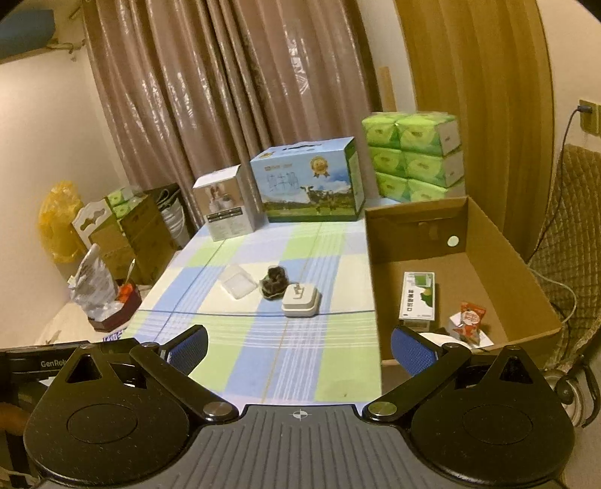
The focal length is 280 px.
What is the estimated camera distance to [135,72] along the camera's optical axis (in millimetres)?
1334

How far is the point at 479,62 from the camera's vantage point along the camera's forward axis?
517 millimetres

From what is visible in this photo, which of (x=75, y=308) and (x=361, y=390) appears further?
(x=75, y=308)

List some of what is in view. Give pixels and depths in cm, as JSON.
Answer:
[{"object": "carton", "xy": [477, 263], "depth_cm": 46.4}]

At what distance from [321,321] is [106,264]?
1301 mm

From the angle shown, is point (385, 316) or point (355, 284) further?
point (355, 284)

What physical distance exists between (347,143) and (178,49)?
1.445 m

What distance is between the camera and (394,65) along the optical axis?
0.753m

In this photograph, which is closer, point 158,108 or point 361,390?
point 361,390

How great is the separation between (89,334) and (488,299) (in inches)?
60.43

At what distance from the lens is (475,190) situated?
0.738 m

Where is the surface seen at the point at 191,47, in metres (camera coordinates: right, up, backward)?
(-0.635, 1.261, -1.226)

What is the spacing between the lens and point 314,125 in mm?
1439

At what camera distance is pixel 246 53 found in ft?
4.158

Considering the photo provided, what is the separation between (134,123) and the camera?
5.224 ft

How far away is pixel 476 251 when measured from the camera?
1.514 ft

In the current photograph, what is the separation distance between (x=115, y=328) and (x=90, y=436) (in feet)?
4.329

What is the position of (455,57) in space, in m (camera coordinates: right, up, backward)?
(0.427, 0.553, -0.530)
